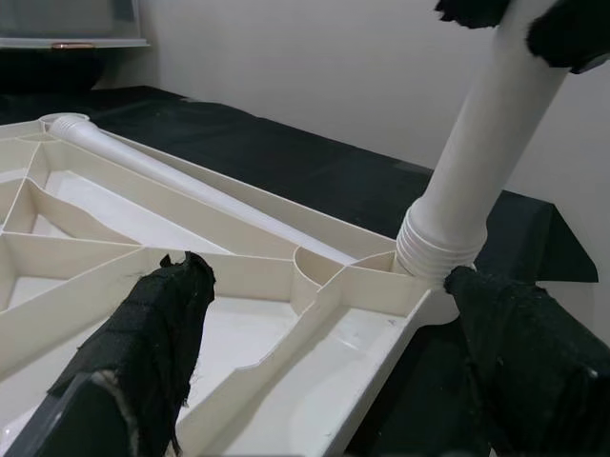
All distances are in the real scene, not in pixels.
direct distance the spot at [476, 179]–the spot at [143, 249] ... 0.214 meters
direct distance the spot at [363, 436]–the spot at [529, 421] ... 0.157 meters
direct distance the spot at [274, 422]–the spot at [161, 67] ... 0.886 meters
